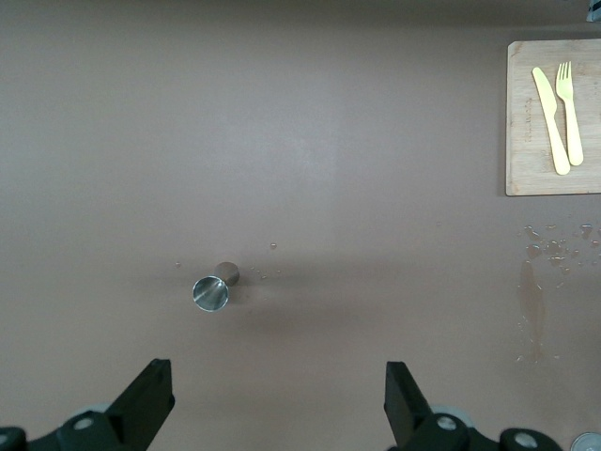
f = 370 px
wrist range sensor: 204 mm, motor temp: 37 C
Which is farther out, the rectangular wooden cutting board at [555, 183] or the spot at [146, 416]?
rectangular wooden cutting board at [555, 183]
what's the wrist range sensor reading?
The wrist range sensor reads 204 mm.
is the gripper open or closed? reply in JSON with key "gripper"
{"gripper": "open"}
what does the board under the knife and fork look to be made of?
It looks like it's made of light wood.
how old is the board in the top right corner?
can't tell from a photo
